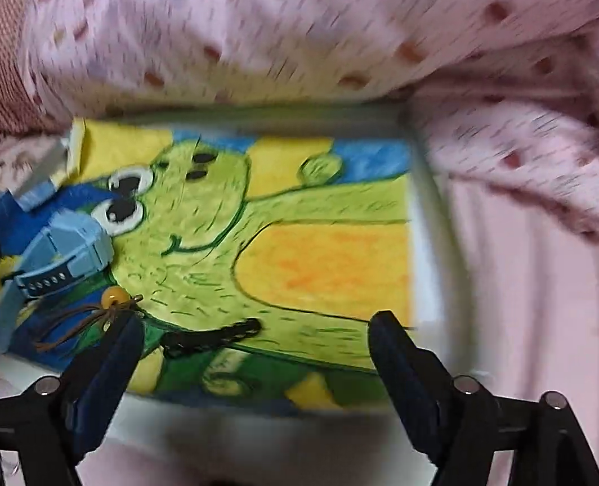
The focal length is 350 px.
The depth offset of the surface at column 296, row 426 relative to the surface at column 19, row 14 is -0.072 m.
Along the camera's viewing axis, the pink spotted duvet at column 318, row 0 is 0.169 m out.
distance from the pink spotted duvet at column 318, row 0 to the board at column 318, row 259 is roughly 0.162 m
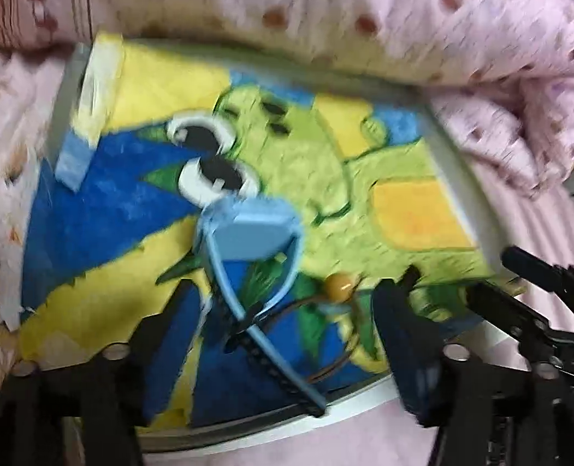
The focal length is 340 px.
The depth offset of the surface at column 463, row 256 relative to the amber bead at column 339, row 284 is 0.089 m.
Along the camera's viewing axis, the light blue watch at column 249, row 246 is 0.171 m out.
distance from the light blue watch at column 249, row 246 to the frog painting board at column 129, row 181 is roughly 0.086 m
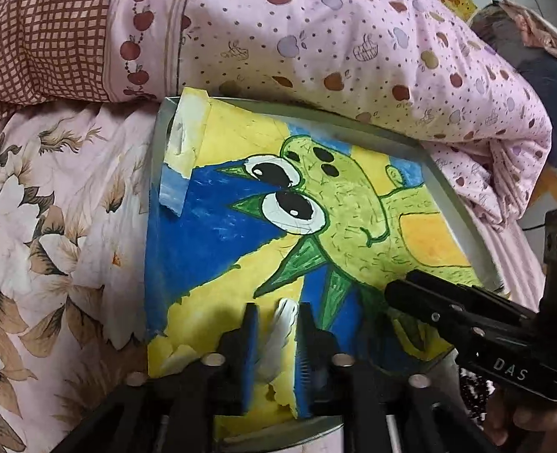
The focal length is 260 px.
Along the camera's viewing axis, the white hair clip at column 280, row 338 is 0.139 m out.
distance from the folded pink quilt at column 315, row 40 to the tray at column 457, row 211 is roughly 0.276 m
